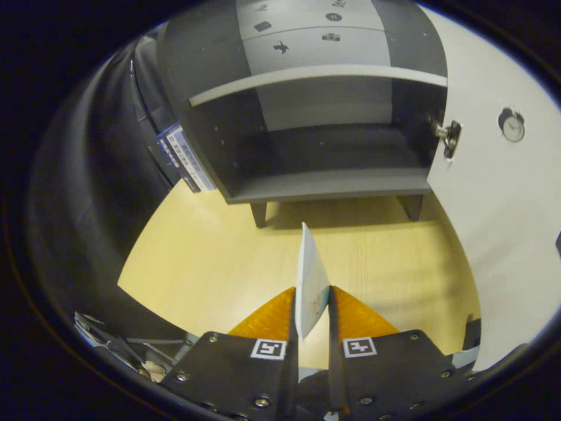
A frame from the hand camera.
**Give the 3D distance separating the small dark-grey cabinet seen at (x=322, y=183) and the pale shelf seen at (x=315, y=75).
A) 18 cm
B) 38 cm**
A

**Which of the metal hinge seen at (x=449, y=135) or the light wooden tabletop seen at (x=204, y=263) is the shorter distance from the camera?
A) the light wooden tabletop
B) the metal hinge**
B

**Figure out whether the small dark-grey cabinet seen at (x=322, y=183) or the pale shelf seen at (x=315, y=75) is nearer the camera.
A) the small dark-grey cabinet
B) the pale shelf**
B

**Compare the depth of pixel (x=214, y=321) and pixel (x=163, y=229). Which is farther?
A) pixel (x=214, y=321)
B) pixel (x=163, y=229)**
B

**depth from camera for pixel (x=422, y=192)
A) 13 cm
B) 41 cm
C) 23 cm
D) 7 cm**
C

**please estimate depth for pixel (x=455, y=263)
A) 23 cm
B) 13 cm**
A

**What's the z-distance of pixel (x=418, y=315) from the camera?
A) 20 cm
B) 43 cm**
A

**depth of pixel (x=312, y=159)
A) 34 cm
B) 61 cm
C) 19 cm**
A

